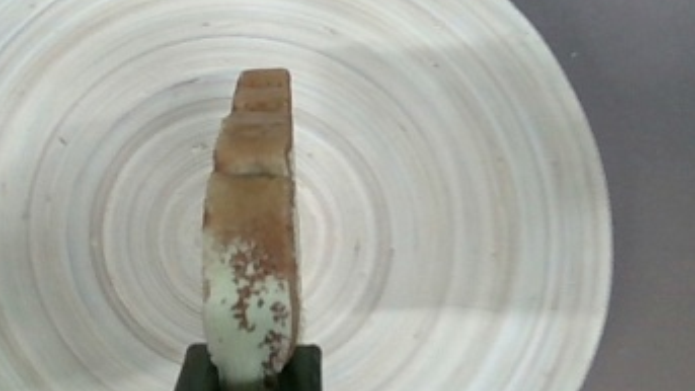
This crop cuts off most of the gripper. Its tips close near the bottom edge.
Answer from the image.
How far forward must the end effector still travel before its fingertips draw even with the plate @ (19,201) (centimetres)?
I'd say 16.9 cm.
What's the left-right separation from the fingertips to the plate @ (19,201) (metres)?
0.108 m to the left or so.
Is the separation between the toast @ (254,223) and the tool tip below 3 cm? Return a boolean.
False
